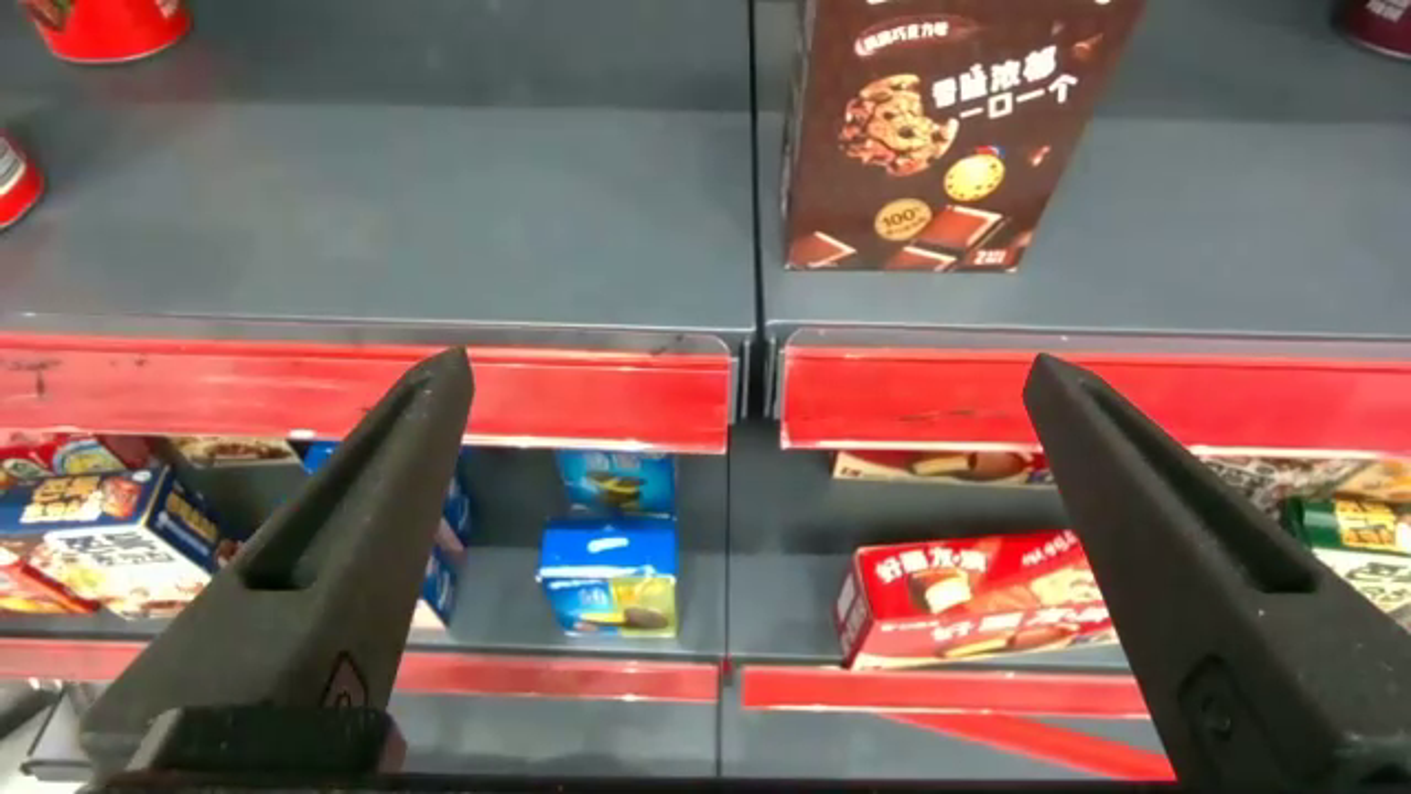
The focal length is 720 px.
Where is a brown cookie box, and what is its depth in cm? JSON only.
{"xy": [960, 133], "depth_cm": 21.7}
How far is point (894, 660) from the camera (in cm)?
54.5
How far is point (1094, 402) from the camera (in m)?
0.11
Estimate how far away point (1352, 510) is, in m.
0.47
